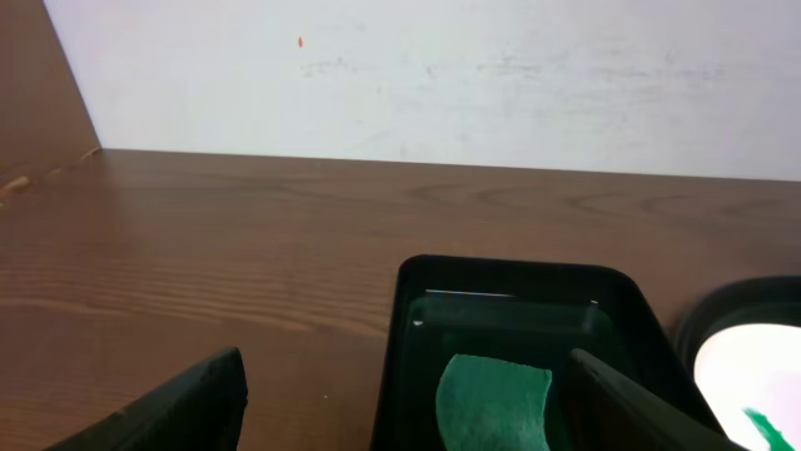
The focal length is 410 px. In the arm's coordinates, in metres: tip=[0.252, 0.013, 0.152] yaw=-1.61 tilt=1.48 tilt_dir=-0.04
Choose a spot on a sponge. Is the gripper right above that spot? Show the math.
Sponge: pixel (491, 401)
Spot straight below the gripper: below the picture
Error right in the picture ≈ 0.053 m
Error up in the picture ≈ 0.081 m
Picture right, in the arm's axes = (cos(yaw), sin(yaw)) = (cos(-1.61), sin(-1.61)) = (-0.039, -0.999)
Picture up, in the arm's axes = (-sin(yaw), cos(yaw)) = (0.999, -0.039)
Move = error right * picture right + error up * picture up = 0.053 * (-0.039, -0.999) + 0.081 * (0.999, -0.039) = (0.079, -0.056) m
Goal = tip + move = (0.252, 0.013) + (0.079, -0.056) = (0.331, -0.043) m
Distance to move = sqrt(0.079^2 + (-0.056)^2) = 0.097 m
Lined up (within 0.02 m)? 0.097 >= 0.02, so no
